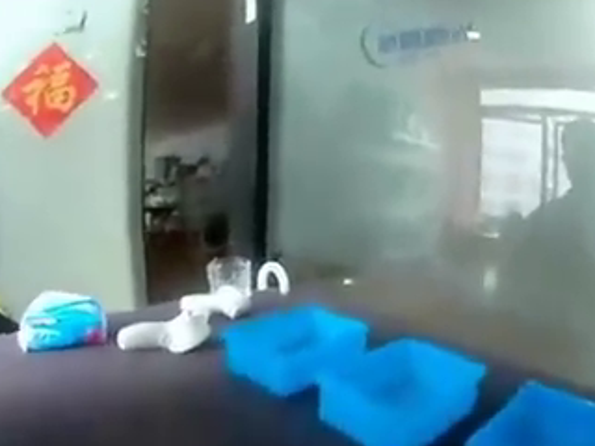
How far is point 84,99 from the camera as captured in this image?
1.50 metres

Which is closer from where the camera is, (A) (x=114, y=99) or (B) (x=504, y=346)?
(B) (x=504, y=346)

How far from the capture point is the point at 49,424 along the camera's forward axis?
30.0cm

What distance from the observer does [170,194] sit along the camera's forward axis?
1570 millimetres

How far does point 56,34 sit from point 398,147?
1.58 metres

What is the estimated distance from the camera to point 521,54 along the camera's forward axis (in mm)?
506

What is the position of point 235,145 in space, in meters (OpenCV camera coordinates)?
(-0.152, -0.198, 0.978)

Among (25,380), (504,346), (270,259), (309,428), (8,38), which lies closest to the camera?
(309,428)

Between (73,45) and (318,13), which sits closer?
(318,13)

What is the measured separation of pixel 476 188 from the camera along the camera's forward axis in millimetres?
586

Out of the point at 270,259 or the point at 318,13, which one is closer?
the point at 318,13

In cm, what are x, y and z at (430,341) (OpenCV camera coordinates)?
(21.9, 18.3, 59.5)

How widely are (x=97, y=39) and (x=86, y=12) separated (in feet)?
0.54

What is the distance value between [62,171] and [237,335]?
143.1 cm

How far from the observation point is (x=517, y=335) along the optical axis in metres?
0.53

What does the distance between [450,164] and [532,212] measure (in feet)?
0.52

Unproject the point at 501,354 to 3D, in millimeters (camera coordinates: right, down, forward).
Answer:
(333, 192, 550)

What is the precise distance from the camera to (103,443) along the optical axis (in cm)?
28.7

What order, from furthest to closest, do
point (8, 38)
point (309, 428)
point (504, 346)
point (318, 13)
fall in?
point (8, 38)
point (318, 13)
point (504, 346)
point (309, 428)

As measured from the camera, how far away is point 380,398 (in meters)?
0.40

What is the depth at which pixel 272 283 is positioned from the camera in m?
0.93

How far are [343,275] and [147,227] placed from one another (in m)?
1.18

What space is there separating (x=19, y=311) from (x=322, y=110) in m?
1.50
